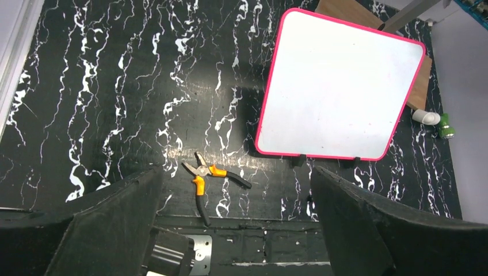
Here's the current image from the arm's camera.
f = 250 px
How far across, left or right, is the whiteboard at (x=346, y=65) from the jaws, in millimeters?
right 218
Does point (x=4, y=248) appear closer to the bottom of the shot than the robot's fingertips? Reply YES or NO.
YES
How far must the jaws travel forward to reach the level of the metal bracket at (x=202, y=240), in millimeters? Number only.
70
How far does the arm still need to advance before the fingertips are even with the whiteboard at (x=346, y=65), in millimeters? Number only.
351
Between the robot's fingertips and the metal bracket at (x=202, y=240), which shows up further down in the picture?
the metal bracket at (x=202, y=240)
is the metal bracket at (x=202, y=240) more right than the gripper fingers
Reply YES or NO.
NO
